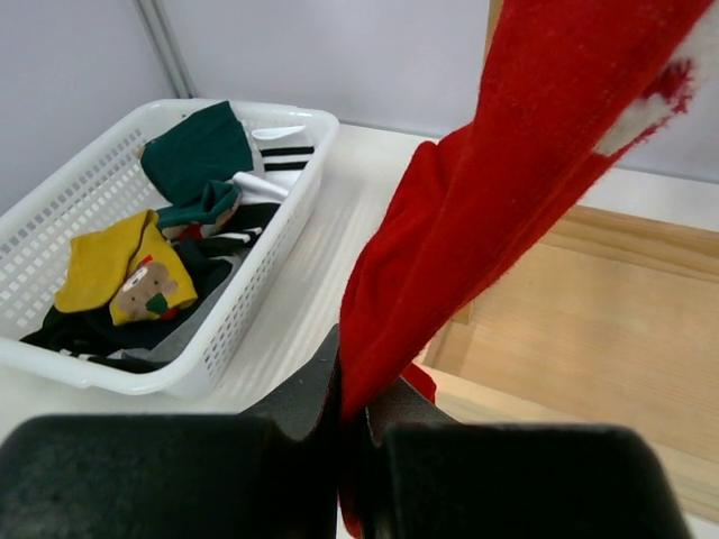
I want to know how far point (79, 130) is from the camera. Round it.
Approximately 64 cm

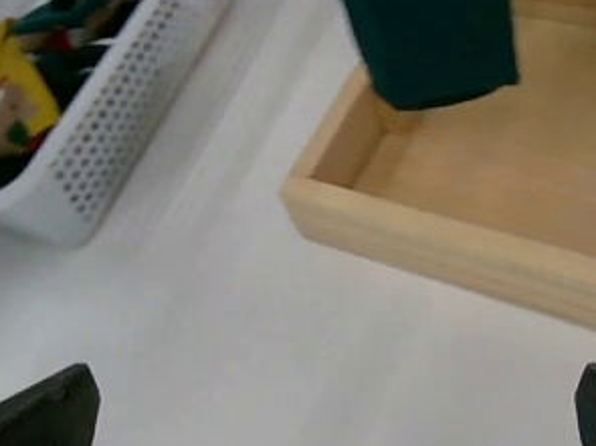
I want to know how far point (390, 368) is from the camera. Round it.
Approximately 45 cm

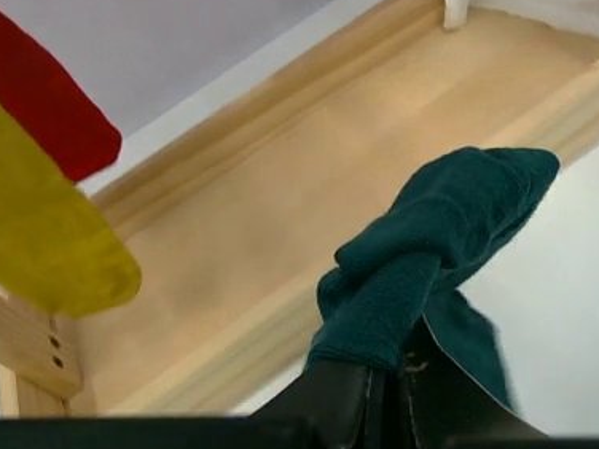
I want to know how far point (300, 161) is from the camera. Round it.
Approximately 54 cm

